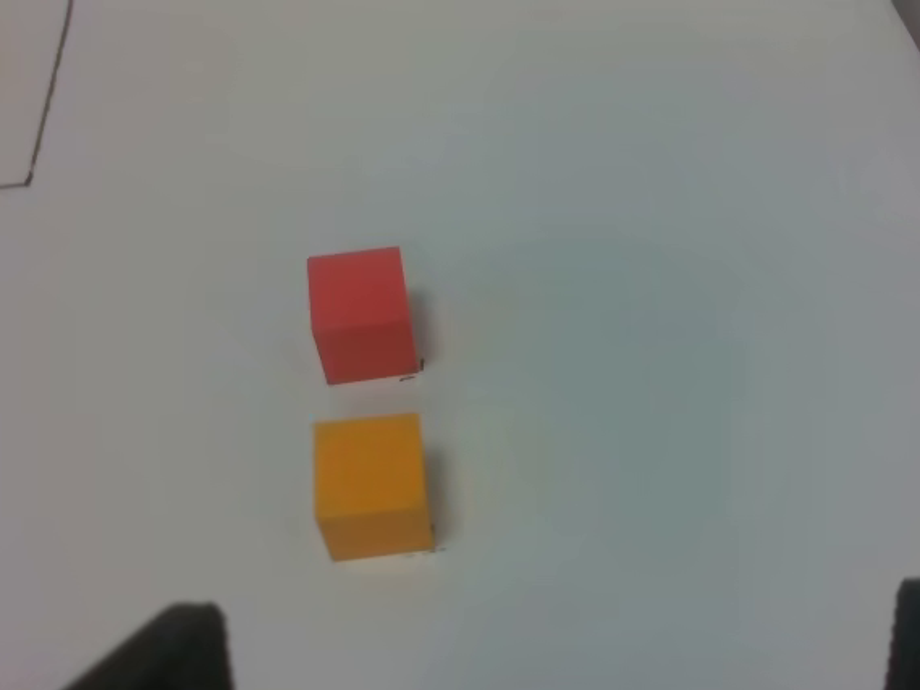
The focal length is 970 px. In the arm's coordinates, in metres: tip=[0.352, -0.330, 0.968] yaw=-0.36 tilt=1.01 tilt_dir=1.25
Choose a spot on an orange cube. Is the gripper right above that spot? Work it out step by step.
Orange cube: at (372, 482)
Where the gripper would land: below the image
Error right in the image: about -0.067 m
Error up in the image: about 0.136 m
Image right, in the arm's axes = (cos(yaw), sin(yaw)) = (cos(-0.36), sin(-0.36)) = (0.936, -0.352)
Image up, in the arm's axes = (-sin(yaw), cos(yaw)) = (0.352, 0.936)
Move = error right * image right + error up * image up = -0.067 * (0.936, -0.352) + 0.136 * (0.352, 0.936) = (-0.015, 0.151) m
Target = tip + move = (0.352, -0.330) + (-0.015, 0.151) = (0.337, -0.179) m
Distance to move = sqrt((-0.015)^2 + 0.151^2) = 0.152 m
Lined up (within 0.02 m)? 0.152 >= 0.02, so no
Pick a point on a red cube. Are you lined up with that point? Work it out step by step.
Red cube: at (358, 312)
Where the gripper would land: below the image
Error right in the image: about -0.080 m
Error up in the image: about 0.215 m
Image right, in the arm's axes = (cos(yaw), sin(yaw)) = (cos(-0.36), sin(-0.36)) = (0.936, -0.352)
Image up, in the arm's axes = (-sin(yaw), cos(yaw)) = (0.352, 0.936)
Move = error right * image right + error up * image up = -0.080 * (0.936, -0.352) + 0.215 * (0.352, 0.936) = (0.001, 0.229) m
Target = tip + move = (0.352, -0.330) + (0.001, 0.229) = (0.353, -0.101) m
Distance to move = sqrt(0.001^2 + 0.229^2) = 0.229 m
Lined up (within 0.02 m)? 0.229 >= 0.02, so no
